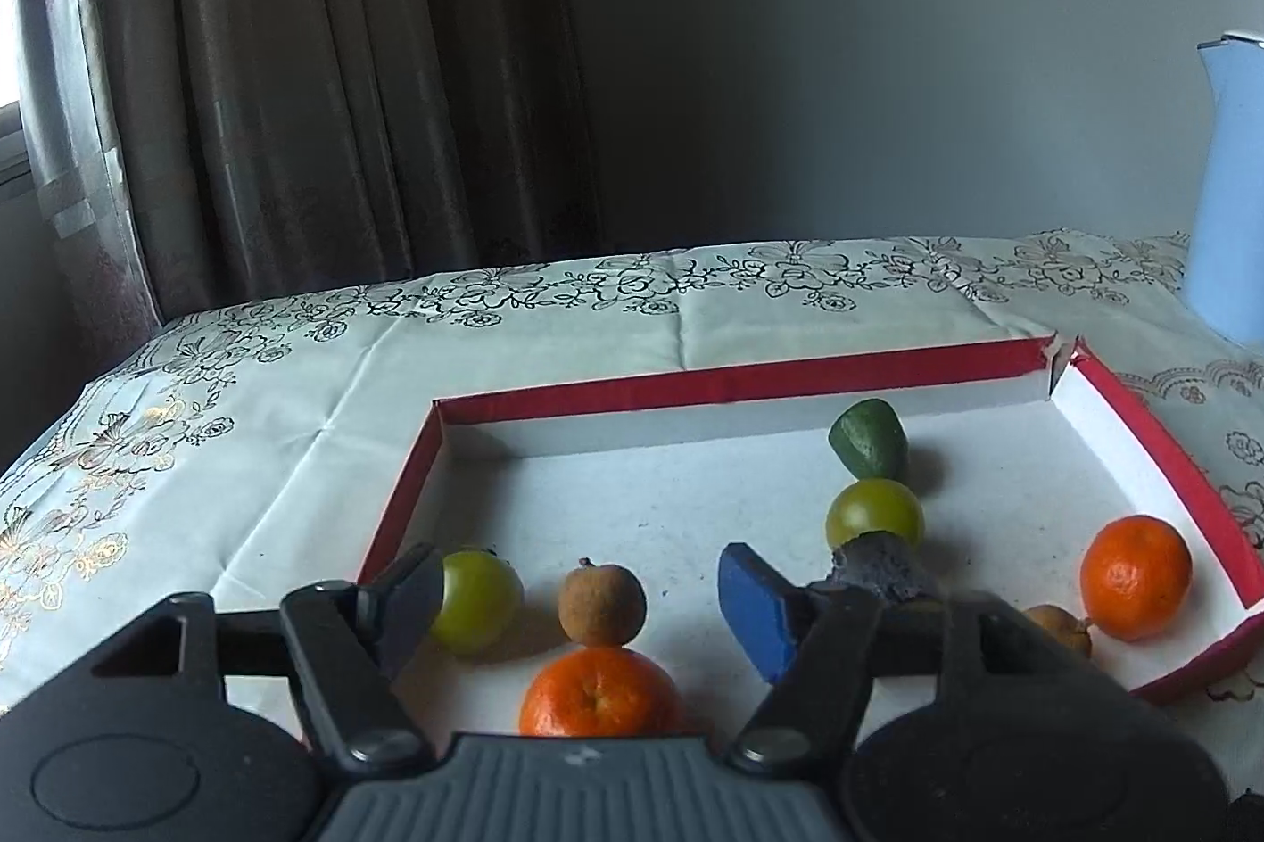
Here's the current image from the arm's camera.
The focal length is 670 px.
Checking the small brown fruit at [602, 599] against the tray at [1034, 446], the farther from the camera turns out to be the tray.
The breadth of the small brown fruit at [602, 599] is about 2.4 cm.
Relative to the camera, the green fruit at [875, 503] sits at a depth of 20.5 cm.
